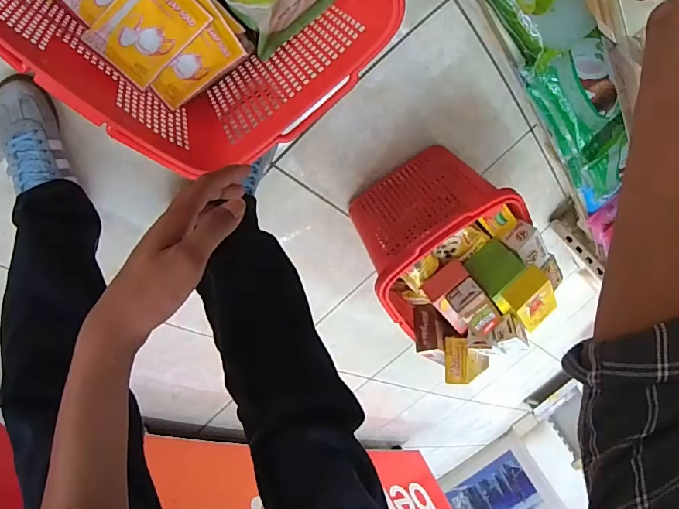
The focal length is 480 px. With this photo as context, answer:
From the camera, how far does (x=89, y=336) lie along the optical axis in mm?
270

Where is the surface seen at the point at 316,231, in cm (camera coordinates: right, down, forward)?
(-4.2, -4.1, 86.6)

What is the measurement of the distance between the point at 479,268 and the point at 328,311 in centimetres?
41.1

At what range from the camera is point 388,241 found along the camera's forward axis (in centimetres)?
75.3

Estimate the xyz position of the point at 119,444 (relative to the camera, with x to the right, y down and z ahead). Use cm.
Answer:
(-14.9, 12.5, 27.6)

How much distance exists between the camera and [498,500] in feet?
7.813

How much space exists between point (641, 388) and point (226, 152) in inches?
16.38

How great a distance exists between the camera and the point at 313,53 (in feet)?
1.574

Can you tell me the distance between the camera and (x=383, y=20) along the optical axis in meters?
0.429

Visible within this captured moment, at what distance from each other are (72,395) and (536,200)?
3.459ft

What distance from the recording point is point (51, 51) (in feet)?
1.129

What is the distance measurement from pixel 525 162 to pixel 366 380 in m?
0.765

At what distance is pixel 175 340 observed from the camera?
0.916 meters

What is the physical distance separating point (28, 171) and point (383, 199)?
56.3 cm

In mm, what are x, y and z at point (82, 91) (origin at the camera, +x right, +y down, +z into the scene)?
(-230, -145, 360)

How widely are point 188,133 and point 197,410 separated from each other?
2.657 ft

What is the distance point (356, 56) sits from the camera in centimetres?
44.6

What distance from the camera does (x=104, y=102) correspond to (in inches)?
14.91
